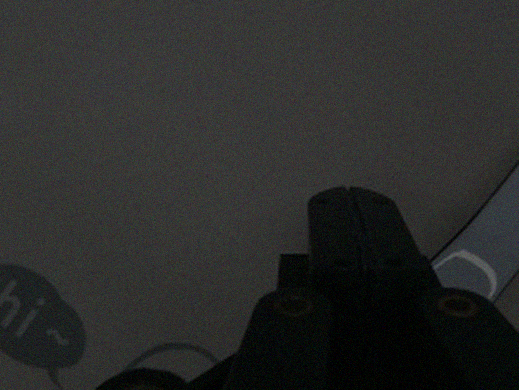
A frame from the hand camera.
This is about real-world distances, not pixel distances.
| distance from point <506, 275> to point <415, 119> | 1.7 inches |
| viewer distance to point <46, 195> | 5.0 inches |
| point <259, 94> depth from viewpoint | 5.0 inches |
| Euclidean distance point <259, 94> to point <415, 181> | 1.8 inches |
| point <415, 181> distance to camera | 4.6 inches |
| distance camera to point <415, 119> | 4.7 inches |
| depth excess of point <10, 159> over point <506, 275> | 0.9 inches |
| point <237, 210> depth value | 4.7 inches |
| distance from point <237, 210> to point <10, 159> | 2.4 inches |
